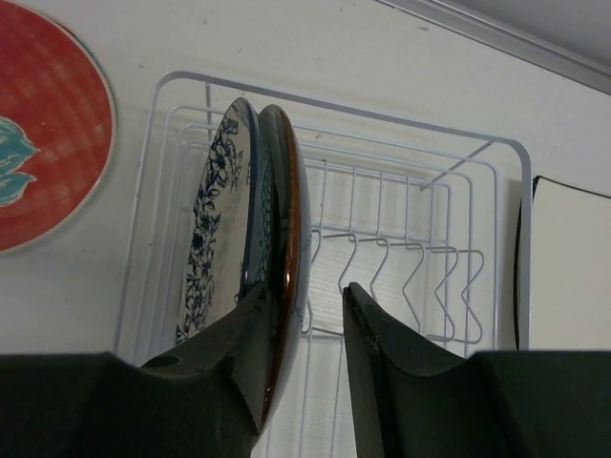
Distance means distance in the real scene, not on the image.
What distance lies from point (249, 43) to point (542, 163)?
37.3 centimetres

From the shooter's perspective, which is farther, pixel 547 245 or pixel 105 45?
pixel 547 245

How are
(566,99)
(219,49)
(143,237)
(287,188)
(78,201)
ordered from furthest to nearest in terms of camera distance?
(566,99)
(219,49)
(143,237)
(78,201)
(287,188)

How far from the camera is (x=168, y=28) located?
365 mm

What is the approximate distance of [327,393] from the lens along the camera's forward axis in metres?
0.361

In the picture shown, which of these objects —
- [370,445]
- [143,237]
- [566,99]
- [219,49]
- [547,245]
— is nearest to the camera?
[370,445]

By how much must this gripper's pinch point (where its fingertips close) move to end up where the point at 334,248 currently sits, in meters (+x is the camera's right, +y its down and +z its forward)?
(0.027, -0.006, 0.231)

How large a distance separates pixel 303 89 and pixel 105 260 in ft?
0.833

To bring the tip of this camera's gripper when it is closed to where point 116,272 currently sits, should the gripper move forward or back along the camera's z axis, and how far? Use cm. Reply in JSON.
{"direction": "forward", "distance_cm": 17.9}

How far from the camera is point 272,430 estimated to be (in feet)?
1.130

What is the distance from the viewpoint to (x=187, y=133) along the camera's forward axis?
14.08 inches

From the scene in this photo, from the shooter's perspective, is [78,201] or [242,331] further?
[78,201]

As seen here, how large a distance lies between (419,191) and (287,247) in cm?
30.0

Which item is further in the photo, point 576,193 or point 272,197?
point 576,193

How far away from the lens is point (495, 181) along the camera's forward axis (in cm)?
43.7

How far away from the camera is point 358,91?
1.339 ft

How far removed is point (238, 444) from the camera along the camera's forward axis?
0.275 feet

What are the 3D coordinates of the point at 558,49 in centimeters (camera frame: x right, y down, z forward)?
(33.4, -24.6, 49.9)

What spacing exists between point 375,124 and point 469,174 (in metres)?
0.125

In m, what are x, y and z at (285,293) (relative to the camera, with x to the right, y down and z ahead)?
(-0.009, 0.023, 0.141)

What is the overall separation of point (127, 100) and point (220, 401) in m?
0.354

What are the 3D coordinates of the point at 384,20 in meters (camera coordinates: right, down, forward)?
(0.085, -0.242, 0.427)

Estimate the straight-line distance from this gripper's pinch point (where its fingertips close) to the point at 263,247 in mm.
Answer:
24

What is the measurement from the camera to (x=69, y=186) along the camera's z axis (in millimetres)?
298

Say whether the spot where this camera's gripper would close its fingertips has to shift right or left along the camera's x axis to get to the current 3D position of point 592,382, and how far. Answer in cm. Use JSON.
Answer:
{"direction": "right", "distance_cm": 2.6}

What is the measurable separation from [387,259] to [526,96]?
0.284 m

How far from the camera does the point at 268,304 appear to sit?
13.8 centimetres
